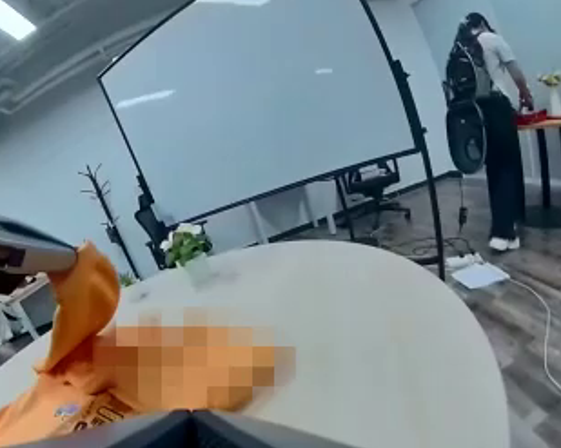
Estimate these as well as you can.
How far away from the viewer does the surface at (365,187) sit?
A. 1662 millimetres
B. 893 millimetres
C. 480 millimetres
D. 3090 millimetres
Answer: D. 3090 millimetres
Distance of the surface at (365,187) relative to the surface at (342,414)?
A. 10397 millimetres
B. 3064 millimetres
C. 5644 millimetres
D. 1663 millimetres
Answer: B. 3064 millimetres
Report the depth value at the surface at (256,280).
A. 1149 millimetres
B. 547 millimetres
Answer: B. 547 millimetres
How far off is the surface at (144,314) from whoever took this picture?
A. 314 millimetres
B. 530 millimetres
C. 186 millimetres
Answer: B. 530 millimetres
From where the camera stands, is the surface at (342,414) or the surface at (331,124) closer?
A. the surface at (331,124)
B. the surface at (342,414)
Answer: B. the surface at (342,414)
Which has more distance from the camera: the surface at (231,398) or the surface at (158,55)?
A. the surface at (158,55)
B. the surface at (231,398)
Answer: A. the surface at (158,55)
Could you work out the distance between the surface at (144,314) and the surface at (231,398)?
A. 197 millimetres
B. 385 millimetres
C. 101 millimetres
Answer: B. 385 millimetres
